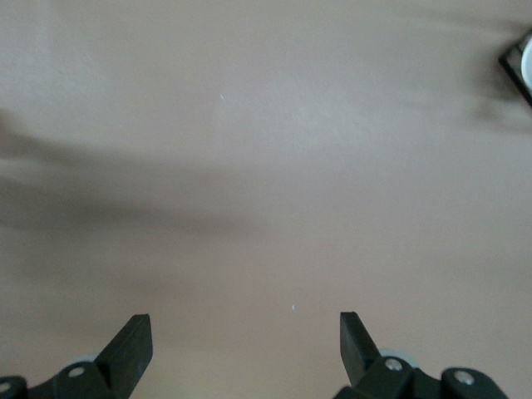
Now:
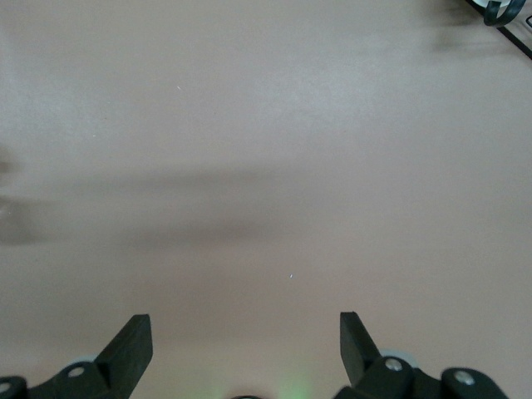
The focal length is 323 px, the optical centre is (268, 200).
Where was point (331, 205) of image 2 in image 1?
[347, 244]
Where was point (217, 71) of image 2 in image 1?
[264, 90]
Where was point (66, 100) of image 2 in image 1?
[99, 84]
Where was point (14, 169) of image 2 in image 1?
[23, 142]
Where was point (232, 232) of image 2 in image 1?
[243, 252]
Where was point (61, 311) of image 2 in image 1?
[38, 302]
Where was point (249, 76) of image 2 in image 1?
[296, 101]
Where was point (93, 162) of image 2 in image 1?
[113, 153]
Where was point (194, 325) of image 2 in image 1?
[181, 340]
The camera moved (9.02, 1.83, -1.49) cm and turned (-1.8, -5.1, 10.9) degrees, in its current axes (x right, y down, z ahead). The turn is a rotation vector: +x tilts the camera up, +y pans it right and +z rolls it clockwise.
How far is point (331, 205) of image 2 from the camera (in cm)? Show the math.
In image 1: (347, 244)
Lens distortion: small
With the camera's turn undone = (347, 244) rotated by (1.8, 5.1, -10.9) degrees = (384, 216)
Disparity in x = 384 - 331 = 53 px
Pixels from centre = 384 - 268 = 116 px
Depth = (focal length * move right - pixels from centre * move ahead) / disparity = (323 * 9.02 - 116 * (-1.49)) / 53 = (2913.46 - (-172.84)) / 53 = 3086.3 / 53 = 58.2 cm
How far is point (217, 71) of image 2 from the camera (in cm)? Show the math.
In image 1: (264, 90)
Lens distortion: small
With the camera's turn undone = (264, 90) rotated by (1.8, 5.1, -10.9) degrees = (271, 79)
Disparity in x = 271 - 217 = 54 px
Pixels from centre = 271 - 268 = 3 px
Depth = (focal length * move right - pixels from centre * move ahead) / disparity = (323 * 9.02 - 3 * (-1.49)) / 54 = (2913.46 - (-4.47)) / 54 = 2917.93 / 54 = 54.0 cm
